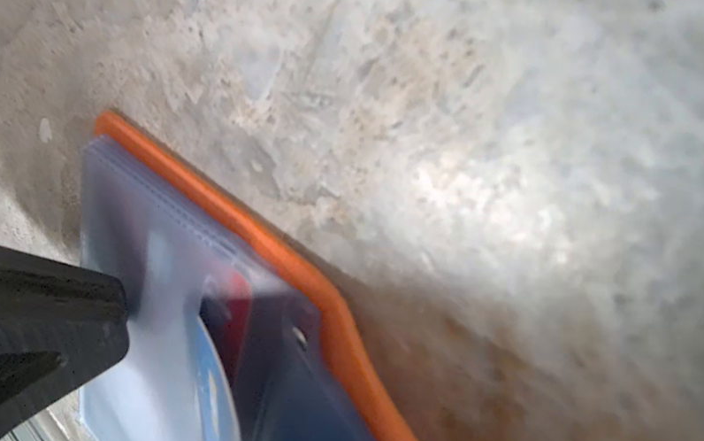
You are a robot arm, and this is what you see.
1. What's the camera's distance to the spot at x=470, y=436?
~0.099 metres
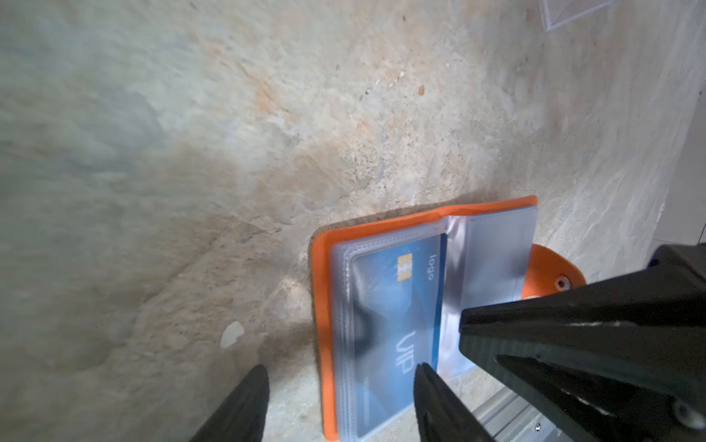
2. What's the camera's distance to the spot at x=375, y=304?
~0.103 metres
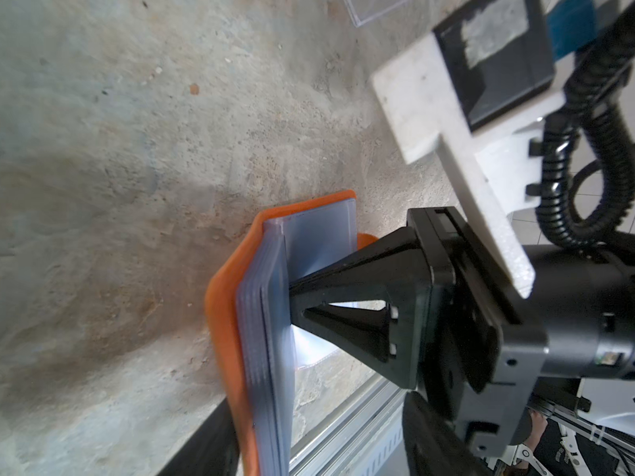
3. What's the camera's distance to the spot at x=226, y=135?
~0.119 metres
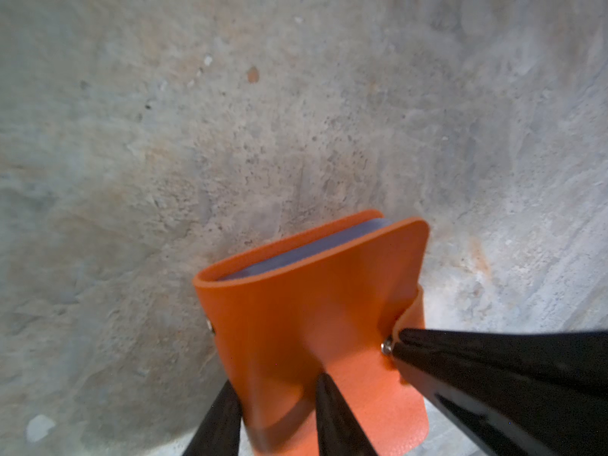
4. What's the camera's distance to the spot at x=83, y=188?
~0.061 metres
